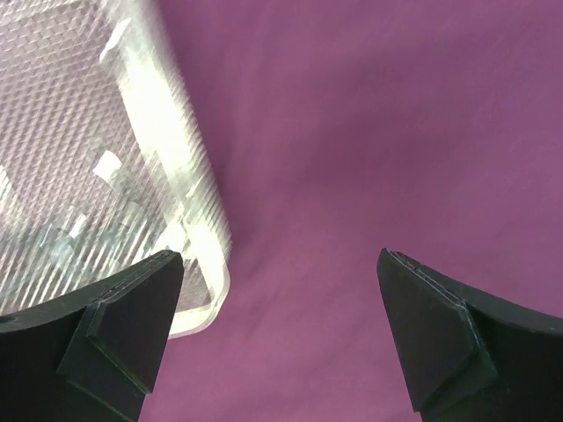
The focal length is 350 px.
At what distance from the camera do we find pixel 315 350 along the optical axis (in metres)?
0.312

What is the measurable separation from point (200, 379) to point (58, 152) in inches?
9.10

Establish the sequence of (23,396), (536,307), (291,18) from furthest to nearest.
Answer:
1. (536,307)
2. (291,18)
3. (23,396)

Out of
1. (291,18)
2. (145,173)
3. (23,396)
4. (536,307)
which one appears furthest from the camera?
(536,307)

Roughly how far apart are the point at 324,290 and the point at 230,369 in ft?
0.387

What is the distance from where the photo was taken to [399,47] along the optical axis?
0.788ft

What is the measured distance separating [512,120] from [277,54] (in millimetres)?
179

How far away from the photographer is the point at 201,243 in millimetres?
268

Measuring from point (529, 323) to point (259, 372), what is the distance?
0.291 m

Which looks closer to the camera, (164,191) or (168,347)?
(164,191)

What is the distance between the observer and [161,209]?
273mm

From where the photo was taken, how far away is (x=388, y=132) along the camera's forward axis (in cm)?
25.7

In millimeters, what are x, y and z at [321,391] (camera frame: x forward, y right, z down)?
(326, 40, 172)

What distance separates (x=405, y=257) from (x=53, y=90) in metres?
0.264

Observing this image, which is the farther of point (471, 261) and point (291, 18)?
point (471, 261)

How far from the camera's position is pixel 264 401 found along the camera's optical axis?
1.079 feet

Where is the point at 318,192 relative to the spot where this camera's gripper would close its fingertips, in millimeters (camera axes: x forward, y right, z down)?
(120, 33, -32)

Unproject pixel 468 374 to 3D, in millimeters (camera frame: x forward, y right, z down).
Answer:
(77, 42, 37)

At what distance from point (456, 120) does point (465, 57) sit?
0.043m

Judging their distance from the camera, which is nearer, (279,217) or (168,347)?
(279,217)

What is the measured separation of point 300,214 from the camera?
27.5 centimetres

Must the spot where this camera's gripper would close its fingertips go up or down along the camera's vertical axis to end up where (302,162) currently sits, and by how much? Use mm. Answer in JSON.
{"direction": "up", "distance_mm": 55}

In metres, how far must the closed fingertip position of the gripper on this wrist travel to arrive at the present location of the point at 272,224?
0.128

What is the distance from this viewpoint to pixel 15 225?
277mm

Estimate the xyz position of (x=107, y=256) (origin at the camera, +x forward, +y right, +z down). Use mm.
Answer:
(282, -141, 38)

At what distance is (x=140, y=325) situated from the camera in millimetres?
105

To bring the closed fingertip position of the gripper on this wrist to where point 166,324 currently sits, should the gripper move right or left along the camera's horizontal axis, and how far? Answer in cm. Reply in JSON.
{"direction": "left", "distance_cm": 3.9}
